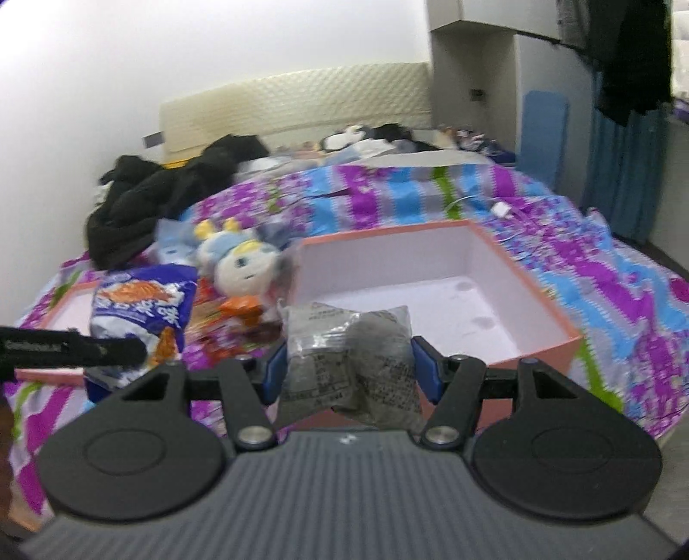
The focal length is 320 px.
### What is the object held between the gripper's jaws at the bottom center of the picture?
It is a clear plastic package with printed text on it.

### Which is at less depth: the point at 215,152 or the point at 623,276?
The point at 623,276.

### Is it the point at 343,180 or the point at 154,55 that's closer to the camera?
The point at 343,180.

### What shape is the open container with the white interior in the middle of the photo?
Rectangular

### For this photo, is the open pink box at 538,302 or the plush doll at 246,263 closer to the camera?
The open pink box.

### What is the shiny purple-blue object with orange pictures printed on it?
It is a snack bag.

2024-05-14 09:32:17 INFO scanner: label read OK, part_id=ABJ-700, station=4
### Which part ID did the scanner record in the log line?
ABJ-700

